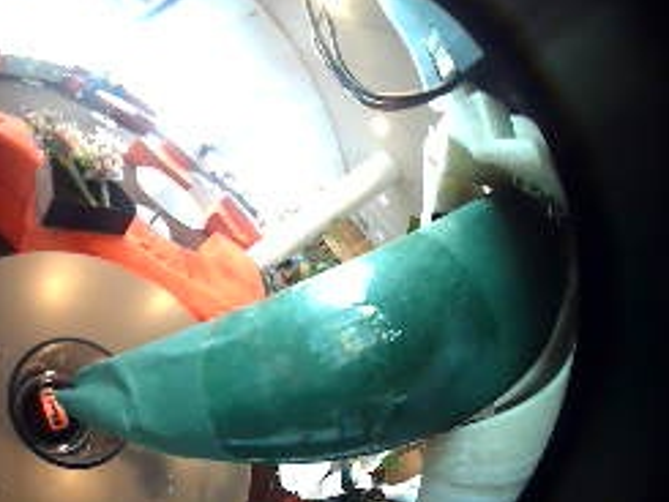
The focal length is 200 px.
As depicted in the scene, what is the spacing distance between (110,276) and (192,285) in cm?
58.1

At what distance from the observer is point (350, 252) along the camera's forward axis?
642.7cm

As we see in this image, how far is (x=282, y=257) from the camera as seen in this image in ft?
11.144

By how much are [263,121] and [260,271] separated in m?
3.263

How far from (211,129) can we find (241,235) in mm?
2690

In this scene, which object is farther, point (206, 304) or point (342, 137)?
point (342, 137)

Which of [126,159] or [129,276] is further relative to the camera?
[126,159]

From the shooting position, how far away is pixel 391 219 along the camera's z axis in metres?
5.878

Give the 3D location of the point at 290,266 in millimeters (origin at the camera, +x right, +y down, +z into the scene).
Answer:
(-974, 335, 4773)

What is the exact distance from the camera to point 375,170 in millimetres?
3703

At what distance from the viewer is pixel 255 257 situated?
3.193 m

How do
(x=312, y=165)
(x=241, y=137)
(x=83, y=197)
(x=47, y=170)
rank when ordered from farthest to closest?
(x=312, y=165), (x=241, y=137), (x=83, y=197), (x=47, y=170)

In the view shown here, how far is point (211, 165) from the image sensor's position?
4150 mm

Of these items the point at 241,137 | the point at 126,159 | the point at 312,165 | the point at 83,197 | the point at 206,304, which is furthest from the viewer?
the point at 312,165

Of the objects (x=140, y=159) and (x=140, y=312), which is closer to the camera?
(x=140, y=312)

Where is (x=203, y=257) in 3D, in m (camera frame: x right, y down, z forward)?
(-1.127, 0.027, 1.573)

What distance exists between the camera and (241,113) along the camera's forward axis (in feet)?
12.410

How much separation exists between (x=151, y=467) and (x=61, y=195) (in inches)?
39.24

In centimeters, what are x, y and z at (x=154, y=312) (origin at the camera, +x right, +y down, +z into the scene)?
(-47.7, 16.3, 39.0)

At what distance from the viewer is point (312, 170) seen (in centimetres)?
504.1

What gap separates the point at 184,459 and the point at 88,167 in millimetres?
1127

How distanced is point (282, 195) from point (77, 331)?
532.0 cm

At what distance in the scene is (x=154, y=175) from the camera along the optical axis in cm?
156.7
